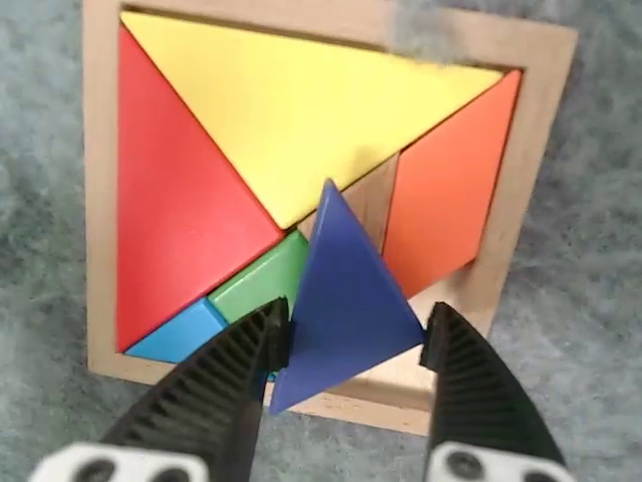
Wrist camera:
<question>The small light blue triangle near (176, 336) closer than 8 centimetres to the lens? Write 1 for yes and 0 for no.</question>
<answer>0</answer>
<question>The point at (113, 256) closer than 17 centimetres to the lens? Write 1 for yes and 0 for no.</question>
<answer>1</answer>
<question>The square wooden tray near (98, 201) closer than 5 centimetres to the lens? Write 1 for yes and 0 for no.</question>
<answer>0</answer>
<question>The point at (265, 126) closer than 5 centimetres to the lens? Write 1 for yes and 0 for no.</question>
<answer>0</answer>
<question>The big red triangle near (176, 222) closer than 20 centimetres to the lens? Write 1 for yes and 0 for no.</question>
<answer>1</answer>
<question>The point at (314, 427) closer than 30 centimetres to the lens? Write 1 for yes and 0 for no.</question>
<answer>1</answer>
